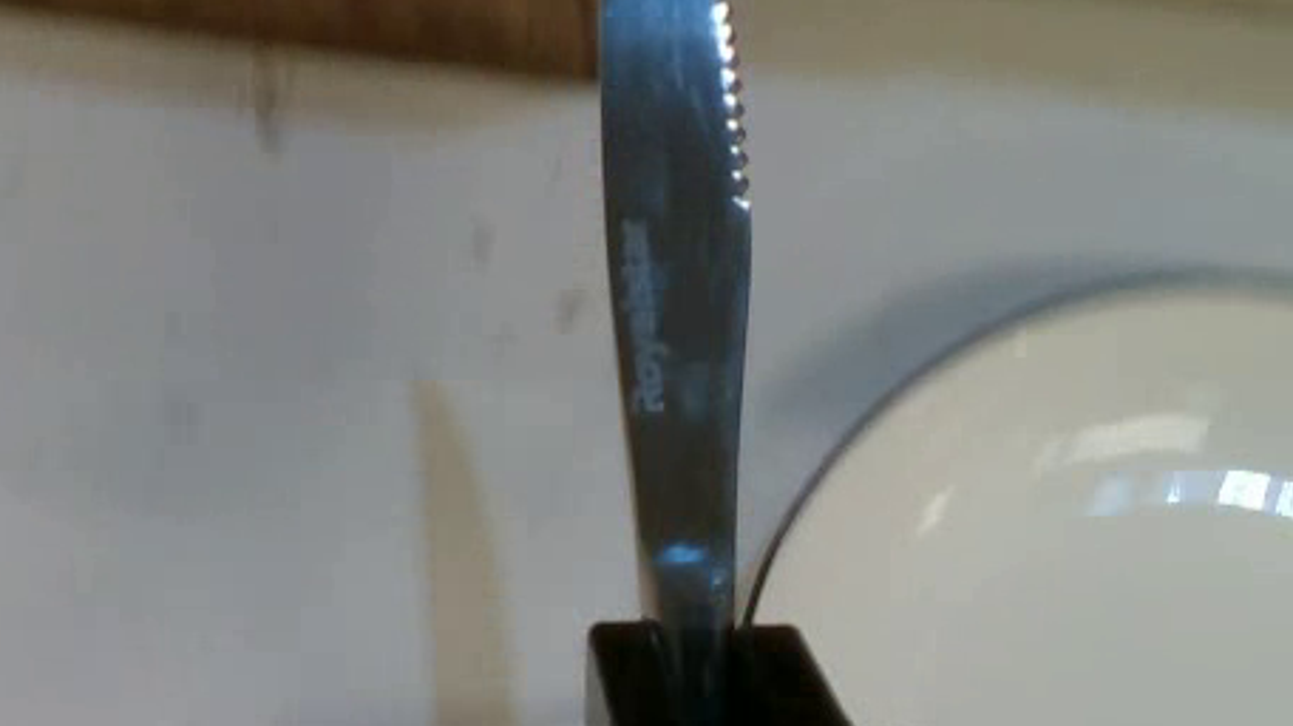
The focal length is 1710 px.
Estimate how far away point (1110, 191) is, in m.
0.381
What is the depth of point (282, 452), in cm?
39.8
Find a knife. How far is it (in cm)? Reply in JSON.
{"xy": [676, 225], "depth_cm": 17.5}
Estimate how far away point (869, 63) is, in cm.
40.3
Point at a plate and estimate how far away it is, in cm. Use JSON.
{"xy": [1073, 568], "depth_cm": 34.8}
